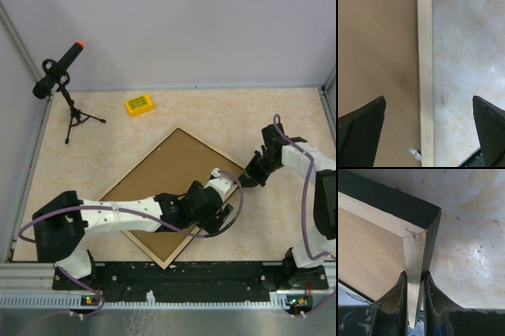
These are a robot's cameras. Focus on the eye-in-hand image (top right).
If you want to line up with the backing sheet at column 338, row 47, is it a left or a right move? left
